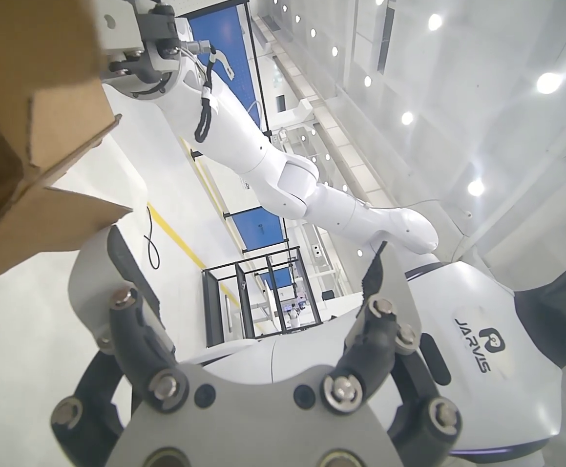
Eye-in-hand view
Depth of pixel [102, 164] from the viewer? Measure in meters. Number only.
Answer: 0.380
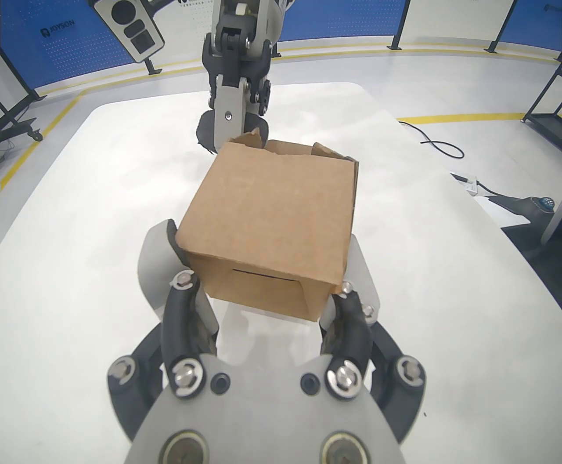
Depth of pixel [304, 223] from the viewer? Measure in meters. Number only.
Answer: 0.100
